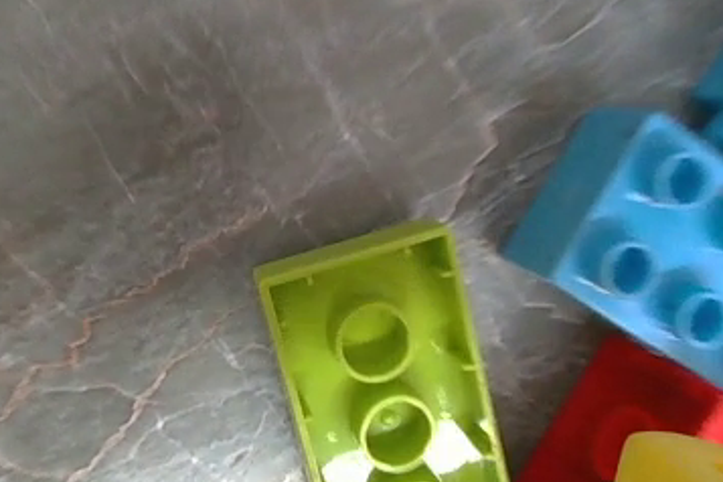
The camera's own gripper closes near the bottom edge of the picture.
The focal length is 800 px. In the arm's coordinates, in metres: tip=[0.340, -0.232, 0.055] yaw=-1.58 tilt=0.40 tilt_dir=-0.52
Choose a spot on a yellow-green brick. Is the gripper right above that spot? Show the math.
Yellow-green brick: at (391, 426)
Going straight down, the gripper lands at: (243, 350)
Gap right in the picture ≈ 0.024 m
Gap up in the picture ≈ -0.013 m
Picture right, in the arm's axes = (cos(yaw), sin(yaw)) = (cos(-1.58), sin(-1.58)) = (-0.009, -1.000)
Picture up, in the arm's axes = (-sin(yaw), cos(yaw)) = (1.000, -0.009)
Move = gap right · picture right + gap up · picture up = 0.024 · (-0.009, -1.000) + (-0.013) · (1.000, -0.009) = (-0.013, -0.024) m
New position = tip + move = (0.340, -0.232) + (-0.013, -0.024) = (0.327, -0.256) m
Distance to move = √((-0.013)² + (-0.024)²) = 0.027 m
Lined up (within 0.02 m)? 0.027 ≥ 0.02, so no
